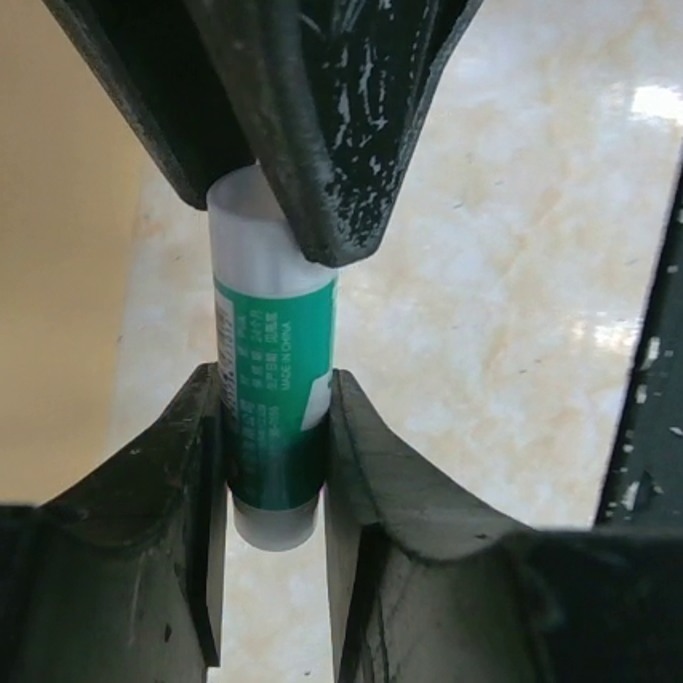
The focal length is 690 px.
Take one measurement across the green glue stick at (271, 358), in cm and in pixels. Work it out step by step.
True size ≈ 1.8 cm
Edges: (220, 362), (332, 354)
Size in the image = √((332 - 220)² + (362 - 354)²) = 112 px
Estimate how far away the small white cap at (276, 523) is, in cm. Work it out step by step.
True size ≈ 1.5 cm
Edges: (236, 525), (314, 523)
Size in the image = √((314 - 236)² + (525 - 523)²) = 78 px
Depth = focal length × true size / size in the image = 690 × 1.5 / 78 = 13.3 cm
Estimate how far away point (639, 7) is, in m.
0.266
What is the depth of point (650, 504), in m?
0.301
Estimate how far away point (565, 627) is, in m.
0.033
